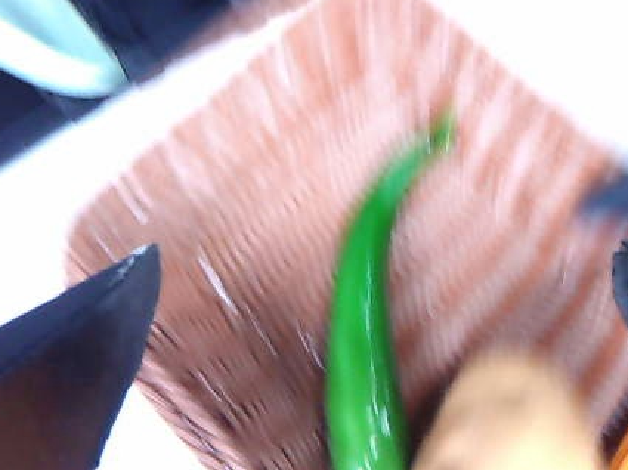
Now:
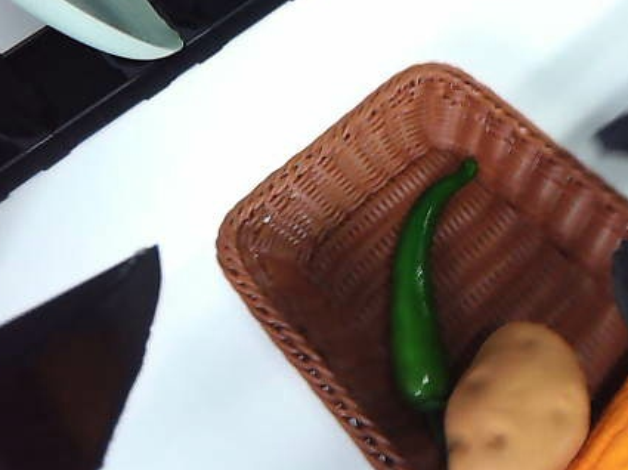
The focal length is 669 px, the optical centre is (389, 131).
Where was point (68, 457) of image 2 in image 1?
on the gripper
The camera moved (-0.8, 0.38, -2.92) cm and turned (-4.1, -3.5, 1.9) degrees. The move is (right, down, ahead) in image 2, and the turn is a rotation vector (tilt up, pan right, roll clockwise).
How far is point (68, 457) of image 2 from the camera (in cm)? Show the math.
Same point in image 1: it moves with the camera, so can't triangulate
Depth by eye ≈ 9.9 cm
